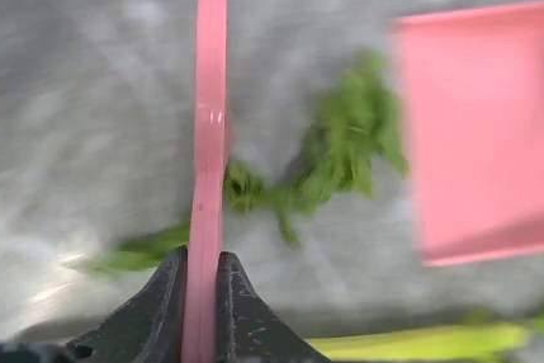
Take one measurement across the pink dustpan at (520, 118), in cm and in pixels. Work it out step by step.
Physical size ≈ 14.9 cm
Edges: (507, 7), (537, 250)
Apparent size = √((537 − 507)² + (250 − 7)²) = 245 px
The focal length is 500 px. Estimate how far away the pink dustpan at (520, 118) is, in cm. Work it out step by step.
Depth = focal length × physical size / apparent size = 500 × 14.9 / 245 = 30.4 cm
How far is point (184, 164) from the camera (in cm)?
27.4
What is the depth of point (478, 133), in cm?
30.4
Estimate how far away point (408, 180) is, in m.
0.297
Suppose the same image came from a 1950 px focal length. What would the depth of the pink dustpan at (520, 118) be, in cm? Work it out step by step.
Depth = focal length × physical size / apparent size = 1950 × 14.9 / 245 = 118.6 cm
